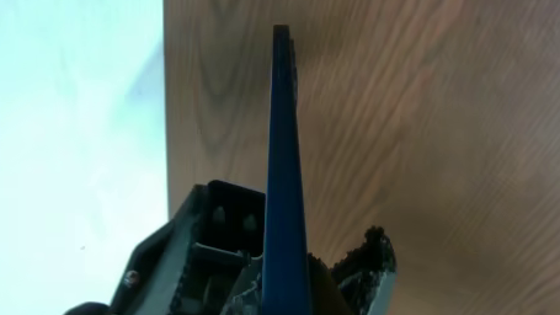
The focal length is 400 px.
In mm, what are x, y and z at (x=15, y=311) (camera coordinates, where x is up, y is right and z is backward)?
(-219, -376, -561)

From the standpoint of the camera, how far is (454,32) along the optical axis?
0.323 metres

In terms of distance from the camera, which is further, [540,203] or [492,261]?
[492,261]

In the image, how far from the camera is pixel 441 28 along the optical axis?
0.328 meters

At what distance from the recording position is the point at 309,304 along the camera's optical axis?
7.2 centimetres

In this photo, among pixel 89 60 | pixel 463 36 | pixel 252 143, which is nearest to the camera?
pixel 463 36

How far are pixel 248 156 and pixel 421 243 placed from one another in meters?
0.245

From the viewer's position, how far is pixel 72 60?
0.447m

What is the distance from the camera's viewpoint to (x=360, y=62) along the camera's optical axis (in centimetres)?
38.5

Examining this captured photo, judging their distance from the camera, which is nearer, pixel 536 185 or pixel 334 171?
pixel 536 185

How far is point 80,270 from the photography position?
0.628 meters

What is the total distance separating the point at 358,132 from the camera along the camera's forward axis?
42.0cm

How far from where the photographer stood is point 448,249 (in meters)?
0.415

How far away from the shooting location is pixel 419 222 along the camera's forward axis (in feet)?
1.386

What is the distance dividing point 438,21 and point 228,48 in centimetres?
24.8

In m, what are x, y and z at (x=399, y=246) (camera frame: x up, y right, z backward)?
(-0.101, 0.136, -0.453)

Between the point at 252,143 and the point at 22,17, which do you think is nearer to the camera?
the point at 22,17

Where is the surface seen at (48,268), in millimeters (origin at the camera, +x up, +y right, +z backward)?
(-161, -333, -571)

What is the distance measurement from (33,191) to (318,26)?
1.296 feet

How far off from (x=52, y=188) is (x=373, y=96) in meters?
0.415

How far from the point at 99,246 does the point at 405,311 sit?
0.473 meters

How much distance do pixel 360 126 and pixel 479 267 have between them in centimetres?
18.7

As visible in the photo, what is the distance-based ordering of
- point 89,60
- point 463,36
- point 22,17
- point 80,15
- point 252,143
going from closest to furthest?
point 463,36, point 22,17, point 80,15, point 89,60, point 252,143
